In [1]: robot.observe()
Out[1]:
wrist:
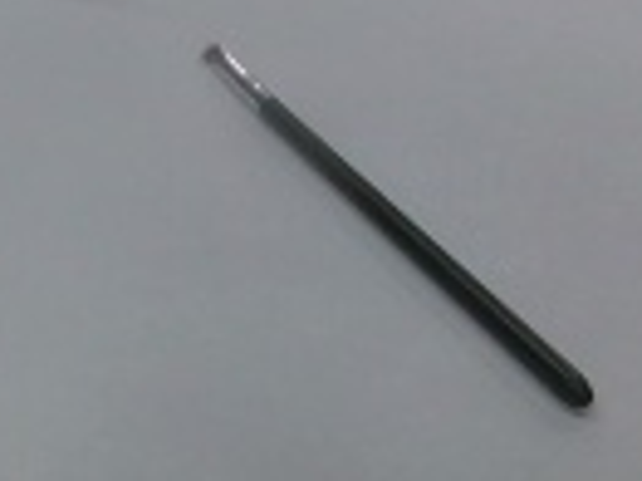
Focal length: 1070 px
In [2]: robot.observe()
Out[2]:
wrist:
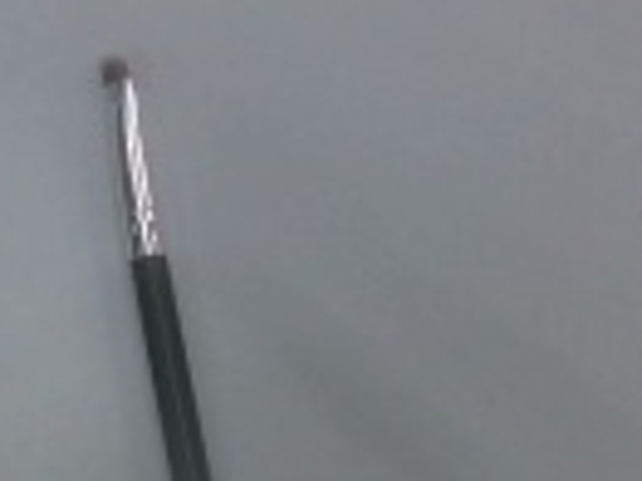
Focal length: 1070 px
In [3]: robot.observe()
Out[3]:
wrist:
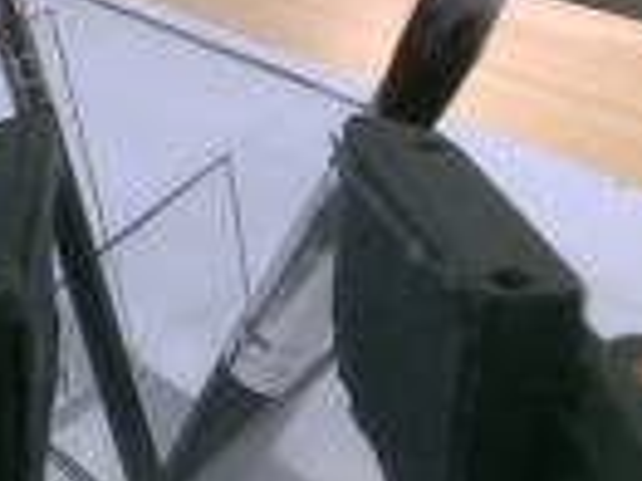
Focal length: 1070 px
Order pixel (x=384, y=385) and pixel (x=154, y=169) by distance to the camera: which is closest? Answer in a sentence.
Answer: Pixel (x=384, y=385) is nearer the lens.
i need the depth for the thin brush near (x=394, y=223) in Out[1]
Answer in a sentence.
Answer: Its depth is about 24.6 cm.
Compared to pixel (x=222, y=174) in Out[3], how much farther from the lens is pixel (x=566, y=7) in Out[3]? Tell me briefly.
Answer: About 21.3 cm further away.
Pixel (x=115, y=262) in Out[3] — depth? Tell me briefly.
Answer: 16.1 cm, roughly.
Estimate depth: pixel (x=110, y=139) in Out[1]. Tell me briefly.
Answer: 27.1 cm or so.
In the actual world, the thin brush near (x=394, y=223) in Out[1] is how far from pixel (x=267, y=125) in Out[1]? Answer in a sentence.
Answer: The distance is about 5.3 cm.
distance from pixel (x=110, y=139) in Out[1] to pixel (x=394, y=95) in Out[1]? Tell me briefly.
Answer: Straight line: 7.8 cm.
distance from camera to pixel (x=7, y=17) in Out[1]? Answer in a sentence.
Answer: It's 32.0 cm away.
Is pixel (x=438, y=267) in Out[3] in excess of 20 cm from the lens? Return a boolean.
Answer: False
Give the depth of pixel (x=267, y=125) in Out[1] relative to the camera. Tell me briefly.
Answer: Estimated at 28.1 cm.
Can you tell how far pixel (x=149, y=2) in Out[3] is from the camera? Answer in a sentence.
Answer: I'd estimate 36.8 cm.
